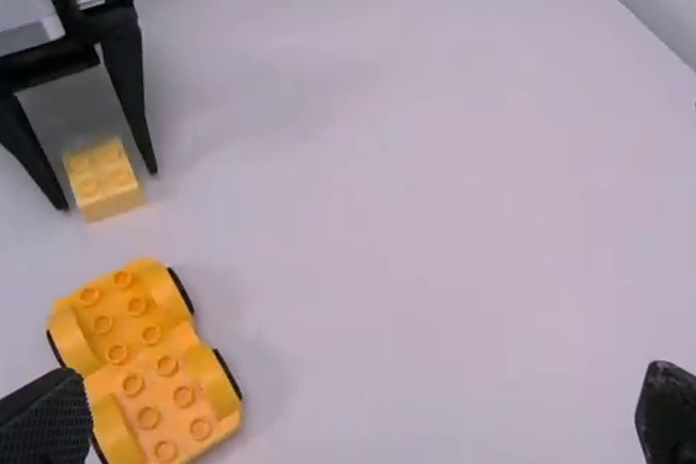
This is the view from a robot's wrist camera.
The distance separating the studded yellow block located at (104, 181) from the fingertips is 24.9 centimeters.
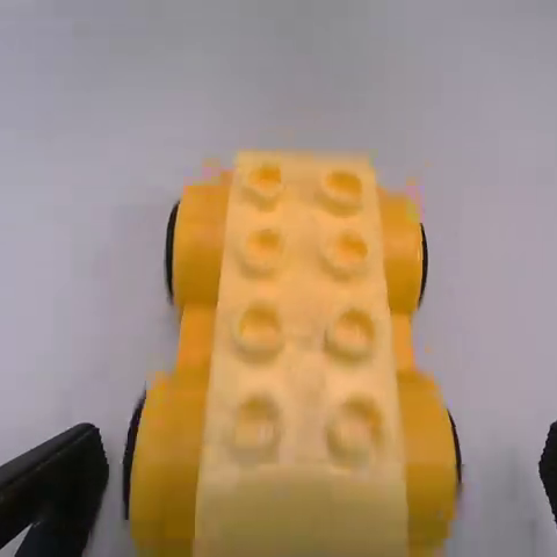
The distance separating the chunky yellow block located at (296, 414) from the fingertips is 2.6 centimeters.
